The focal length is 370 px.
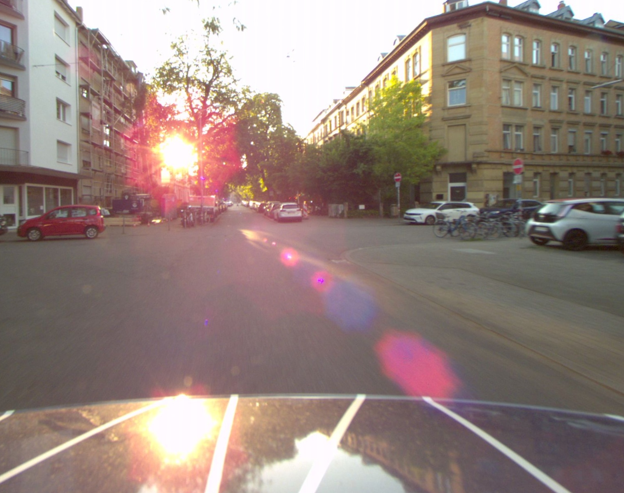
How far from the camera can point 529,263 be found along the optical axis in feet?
35.4

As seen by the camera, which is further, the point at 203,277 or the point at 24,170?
the point at 24,170

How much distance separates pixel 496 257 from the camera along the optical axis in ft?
38.2

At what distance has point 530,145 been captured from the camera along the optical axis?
32.1m

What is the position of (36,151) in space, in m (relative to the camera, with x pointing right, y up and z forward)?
(-15.42, 5.21, 17.87)

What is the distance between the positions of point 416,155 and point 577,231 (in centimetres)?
1649

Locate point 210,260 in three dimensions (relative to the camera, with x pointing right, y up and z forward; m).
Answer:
(-2.95, -0.41, 10.37)

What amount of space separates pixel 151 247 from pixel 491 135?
2636 centimetres

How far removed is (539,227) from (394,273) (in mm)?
6146

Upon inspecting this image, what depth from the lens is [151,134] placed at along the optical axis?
31744 millimetres

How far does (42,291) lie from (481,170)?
2972 cm

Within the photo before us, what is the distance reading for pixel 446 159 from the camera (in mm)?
30737

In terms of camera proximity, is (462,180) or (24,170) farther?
(462,180)

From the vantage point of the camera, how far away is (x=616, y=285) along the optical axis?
8.38m

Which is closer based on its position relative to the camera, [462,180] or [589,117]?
[462,180]

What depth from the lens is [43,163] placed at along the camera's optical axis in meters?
18.7

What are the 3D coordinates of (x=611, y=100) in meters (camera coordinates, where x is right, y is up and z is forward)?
(24.83, 12.82, 37.12)

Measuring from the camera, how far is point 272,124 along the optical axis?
51435mm

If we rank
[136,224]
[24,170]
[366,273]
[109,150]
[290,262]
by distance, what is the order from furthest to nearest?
[109,150]
[136,224]
[24,170]
[290,262]
[366,273]

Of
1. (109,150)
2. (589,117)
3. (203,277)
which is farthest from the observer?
(589,117)

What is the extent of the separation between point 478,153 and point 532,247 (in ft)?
59.4

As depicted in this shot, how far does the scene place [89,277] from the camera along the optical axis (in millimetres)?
7782

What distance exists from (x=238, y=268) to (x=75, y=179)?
20666mm
